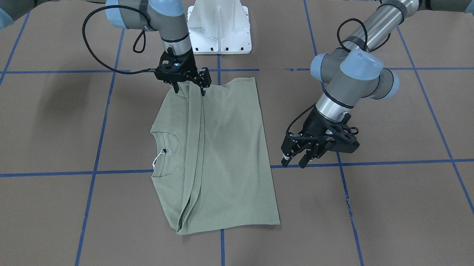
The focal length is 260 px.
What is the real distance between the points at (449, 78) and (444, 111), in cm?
17.1
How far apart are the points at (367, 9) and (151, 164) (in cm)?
117.0
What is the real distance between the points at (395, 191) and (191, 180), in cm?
65.8
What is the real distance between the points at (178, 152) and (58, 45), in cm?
68.3
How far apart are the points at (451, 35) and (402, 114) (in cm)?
52.8
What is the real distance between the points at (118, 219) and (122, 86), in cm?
47.7
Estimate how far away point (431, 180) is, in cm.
85.1
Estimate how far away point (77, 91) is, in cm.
92.7
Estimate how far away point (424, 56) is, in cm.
107.6
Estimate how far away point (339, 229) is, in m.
0.764
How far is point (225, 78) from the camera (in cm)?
98.1
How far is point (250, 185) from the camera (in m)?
0.793
